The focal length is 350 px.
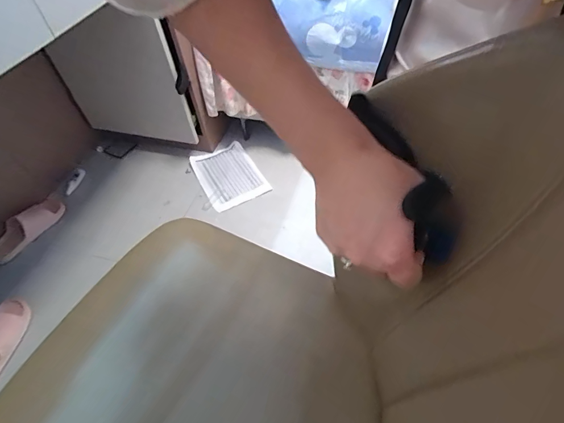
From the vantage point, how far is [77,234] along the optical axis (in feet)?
4.069

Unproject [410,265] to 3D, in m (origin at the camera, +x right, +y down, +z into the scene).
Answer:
(0.090, 0.038, 0.240)

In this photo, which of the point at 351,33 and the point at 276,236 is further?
the point at 276,236

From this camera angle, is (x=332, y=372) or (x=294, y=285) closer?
(x=332, y=372)

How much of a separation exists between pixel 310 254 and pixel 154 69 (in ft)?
2.449

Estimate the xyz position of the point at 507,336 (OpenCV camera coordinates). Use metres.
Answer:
(0.134, 0.074, 0.202)

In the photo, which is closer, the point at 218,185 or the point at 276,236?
the point at 276,236

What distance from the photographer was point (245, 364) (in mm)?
440

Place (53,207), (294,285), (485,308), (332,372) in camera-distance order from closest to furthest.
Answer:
1. (485,308)
2. (332,372)
3. (294,285)
4. (53,207)

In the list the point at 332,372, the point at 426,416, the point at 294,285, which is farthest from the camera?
the point at 294,285

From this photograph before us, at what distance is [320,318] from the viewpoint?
45.3 cm

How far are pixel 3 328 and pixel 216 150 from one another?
833 millimetres

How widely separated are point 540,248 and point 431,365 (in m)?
0.140

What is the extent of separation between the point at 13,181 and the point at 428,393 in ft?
4.071

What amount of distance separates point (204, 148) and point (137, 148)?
0.280m

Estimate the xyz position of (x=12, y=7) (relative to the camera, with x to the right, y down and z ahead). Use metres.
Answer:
(-0.478, -0.363, 0.643)

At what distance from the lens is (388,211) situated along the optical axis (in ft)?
0.759

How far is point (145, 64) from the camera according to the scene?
1.056 m

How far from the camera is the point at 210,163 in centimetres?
133.7

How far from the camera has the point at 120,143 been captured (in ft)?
4.544

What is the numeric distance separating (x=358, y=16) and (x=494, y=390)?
95.3 cm

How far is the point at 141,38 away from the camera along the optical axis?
0.983 meters

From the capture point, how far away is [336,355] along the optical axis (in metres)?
0.430
